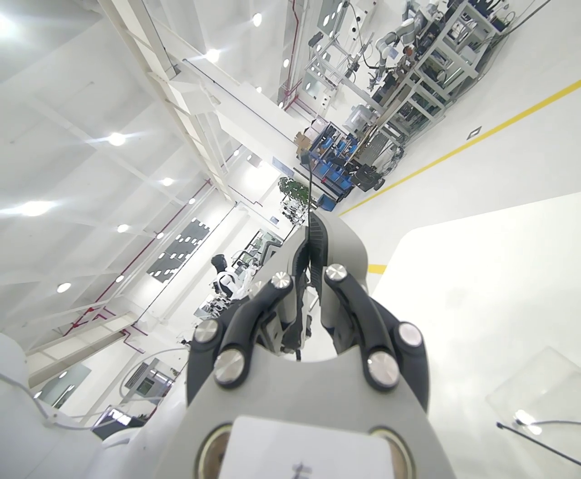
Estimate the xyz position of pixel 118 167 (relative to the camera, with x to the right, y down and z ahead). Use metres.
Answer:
(-4.128, -1.233, 4.406)

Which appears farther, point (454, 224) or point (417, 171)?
point (417, 171)

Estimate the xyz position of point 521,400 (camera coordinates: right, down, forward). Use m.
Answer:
(0.247, 0.204, 0.232)

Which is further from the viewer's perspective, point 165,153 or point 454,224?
point 165,153

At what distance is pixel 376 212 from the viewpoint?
3.028m

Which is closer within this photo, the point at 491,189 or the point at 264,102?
the point at 491,189

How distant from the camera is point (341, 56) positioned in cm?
397.6

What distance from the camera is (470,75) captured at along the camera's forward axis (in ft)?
9.026

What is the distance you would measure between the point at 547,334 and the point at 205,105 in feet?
17.931

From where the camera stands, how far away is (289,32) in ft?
18.557

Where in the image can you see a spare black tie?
(545, 446)

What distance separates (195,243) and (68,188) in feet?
11.071

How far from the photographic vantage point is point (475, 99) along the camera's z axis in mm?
2465

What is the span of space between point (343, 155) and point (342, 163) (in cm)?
19.0

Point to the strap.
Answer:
[310, 199]

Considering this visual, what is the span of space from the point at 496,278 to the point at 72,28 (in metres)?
5.525

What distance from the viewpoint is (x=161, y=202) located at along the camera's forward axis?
19.526 ft

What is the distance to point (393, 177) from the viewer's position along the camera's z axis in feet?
10.830

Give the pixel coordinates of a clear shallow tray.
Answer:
(536,386)

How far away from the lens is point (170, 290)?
21.047 feet
